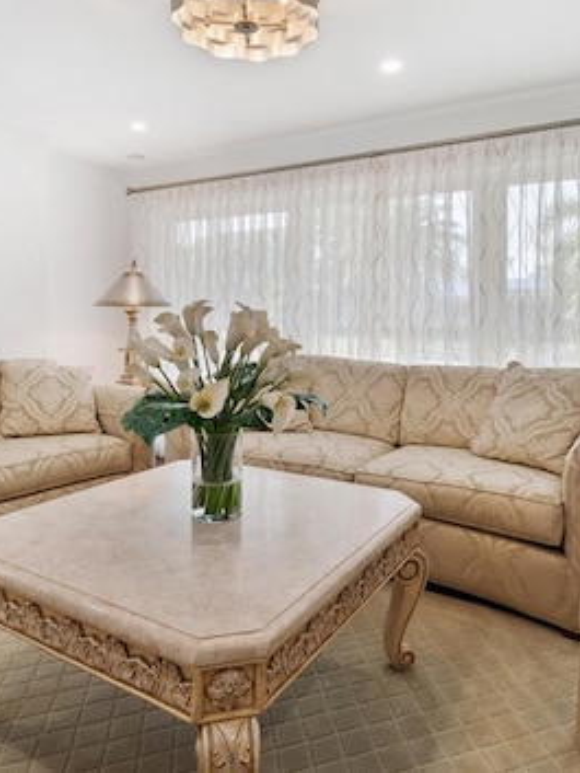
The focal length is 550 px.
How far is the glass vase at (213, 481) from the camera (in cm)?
161.1
